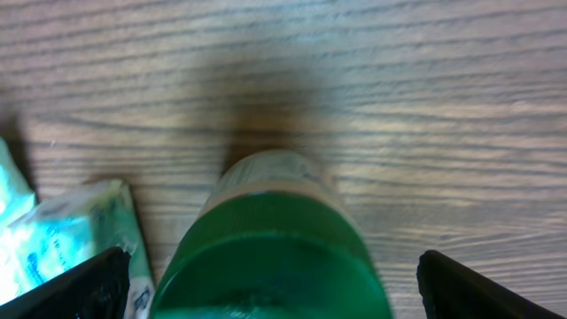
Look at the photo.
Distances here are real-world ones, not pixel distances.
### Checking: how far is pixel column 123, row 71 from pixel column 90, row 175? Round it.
Around 6cm.

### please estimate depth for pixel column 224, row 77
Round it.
I'd estimate 14cm.

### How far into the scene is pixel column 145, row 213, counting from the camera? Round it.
It's about 16cm away.

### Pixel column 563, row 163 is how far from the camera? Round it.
15cm from the camera.

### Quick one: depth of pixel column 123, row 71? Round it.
Close to 14cm.

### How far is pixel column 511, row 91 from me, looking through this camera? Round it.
It's roughly 14cm from the lens.

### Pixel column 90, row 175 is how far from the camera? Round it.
Maybe 15cm.

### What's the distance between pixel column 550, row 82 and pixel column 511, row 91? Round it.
About 2cm, straight-line.

